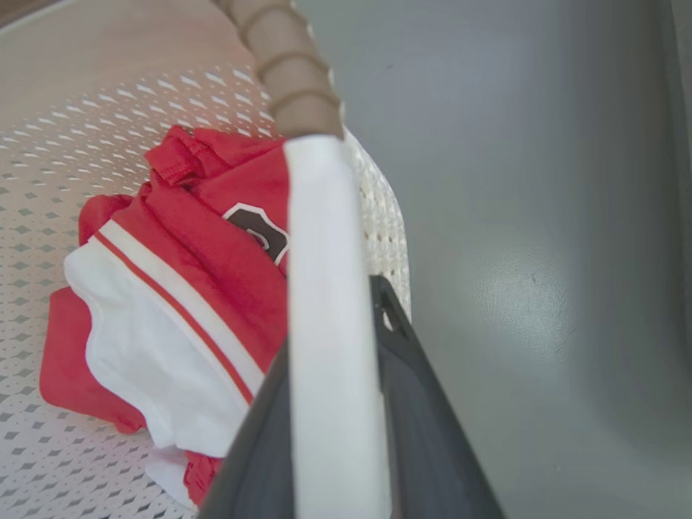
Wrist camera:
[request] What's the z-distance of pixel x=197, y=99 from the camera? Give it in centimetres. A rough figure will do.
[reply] 16 cm.
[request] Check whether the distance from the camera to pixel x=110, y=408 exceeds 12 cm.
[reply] Yep.
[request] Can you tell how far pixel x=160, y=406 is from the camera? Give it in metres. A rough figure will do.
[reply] 0.15 m.
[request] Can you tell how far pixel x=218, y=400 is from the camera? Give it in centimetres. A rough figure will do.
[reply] 13 cm.
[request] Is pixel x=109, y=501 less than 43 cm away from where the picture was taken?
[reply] Yep.
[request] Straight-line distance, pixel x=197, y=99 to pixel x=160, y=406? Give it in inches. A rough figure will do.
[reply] 5 in.
